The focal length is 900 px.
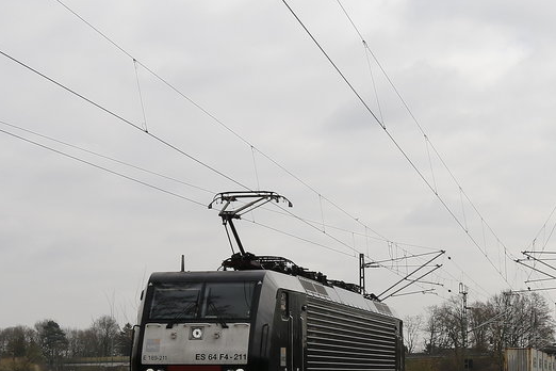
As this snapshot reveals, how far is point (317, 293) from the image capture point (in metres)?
18.1

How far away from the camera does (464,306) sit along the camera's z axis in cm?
5446

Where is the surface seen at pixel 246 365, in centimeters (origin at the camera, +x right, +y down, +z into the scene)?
(-50, 291, 1462)

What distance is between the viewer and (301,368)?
1653cm

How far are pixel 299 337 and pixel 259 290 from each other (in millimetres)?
1831

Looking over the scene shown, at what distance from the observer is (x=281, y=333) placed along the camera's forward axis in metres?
15.5

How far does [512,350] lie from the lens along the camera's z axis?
53853mm

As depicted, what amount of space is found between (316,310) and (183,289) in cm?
322

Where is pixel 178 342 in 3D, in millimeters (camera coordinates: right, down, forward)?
(-1635, 2623, 15162)

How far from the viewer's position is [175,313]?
15.4 meters

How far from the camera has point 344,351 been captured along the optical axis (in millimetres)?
19688

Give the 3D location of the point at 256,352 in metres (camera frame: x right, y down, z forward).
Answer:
(-0.34, 2.72, 14.70)

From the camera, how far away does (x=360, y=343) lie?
21232 mm

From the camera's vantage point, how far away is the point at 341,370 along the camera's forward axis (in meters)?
19.3
